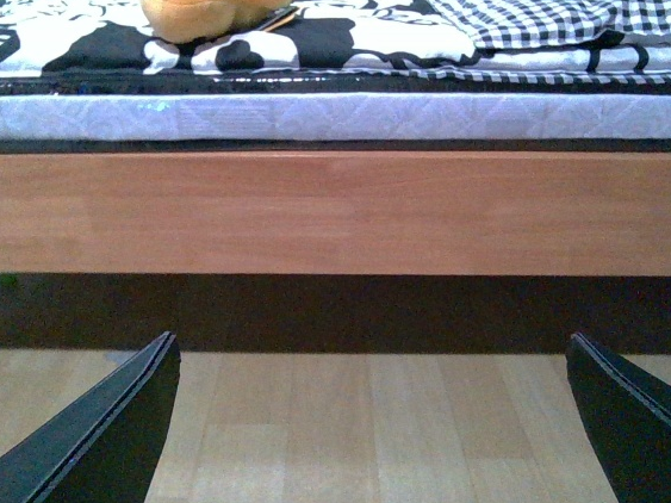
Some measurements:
Input: Compare the depth of point (88, 429) and point (491, 446). Which is farther? Tell me briefly.
Output: Of point (88, 429) and point (491, 446), the one with the larger depth is point (491, 446).
Input: Is point (153, 434) less than 40 mm out from the lens? (yes/no)
Output: no
Input: Distance from camera: which is greater, point (353, 379) or point (663, 123)? Tell me briefly.
Output: As for point (353, 379) and point (663, 123), the farther away is point (353, 379).
Input: Range to point (581, 342)? Tell me briefly.
Output: Point (581, 342) is at a depth of 97 mm.
